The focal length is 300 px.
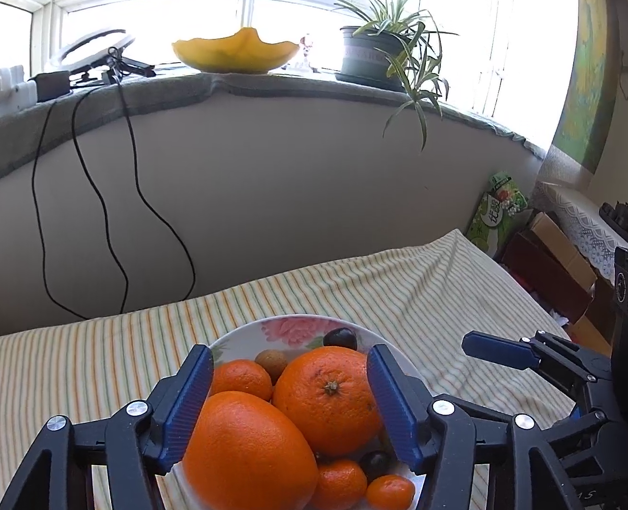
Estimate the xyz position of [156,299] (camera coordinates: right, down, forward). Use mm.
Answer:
(-255, 69, 426)

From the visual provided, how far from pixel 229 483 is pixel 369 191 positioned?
0.51 metres

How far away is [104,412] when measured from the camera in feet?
0.52

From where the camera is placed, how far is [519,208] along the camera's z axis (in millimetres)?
662

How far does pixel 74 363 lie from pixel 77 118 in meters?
0.26

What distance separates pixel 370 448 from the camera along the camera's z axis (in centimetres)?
15.8

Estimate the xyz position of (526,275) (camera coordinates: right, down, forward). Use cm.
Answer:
(61.4, 4.8, 68.9)

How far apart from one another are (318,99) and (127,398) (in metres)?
0.42

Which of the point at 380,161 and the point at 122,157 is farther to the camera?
the point at 380,161

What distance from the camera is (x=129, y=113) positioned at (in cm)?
26.3

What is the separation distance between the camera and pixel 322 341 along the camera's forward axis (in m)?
0.21

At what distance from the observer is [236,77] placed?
1.025 ft

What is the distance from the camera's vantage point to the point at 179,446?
0.222 feet

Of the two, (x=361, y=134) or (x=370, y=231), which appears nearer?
(x=361, y=134)

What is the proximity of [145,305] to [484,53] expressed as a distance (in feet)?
7.11

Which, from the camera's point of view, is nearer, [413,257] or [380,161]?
[413,257]

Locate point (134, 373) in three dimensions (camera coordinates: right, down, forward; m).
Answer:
(-0.143, 0.094, 0.192)

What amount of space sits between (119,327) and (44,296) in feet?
0.75

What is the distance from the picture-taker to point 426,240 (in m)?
0.73

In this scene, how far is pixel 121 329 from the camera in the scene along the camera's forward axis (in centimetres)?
22.0

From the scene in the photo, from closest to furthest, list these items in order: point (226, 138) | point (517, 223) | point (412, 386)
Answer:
point (412, 386), point (226, 138), point (517, 223)

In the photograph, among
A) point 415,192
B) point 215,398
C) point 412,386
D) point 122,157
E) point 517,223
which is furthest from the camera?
point 517,223
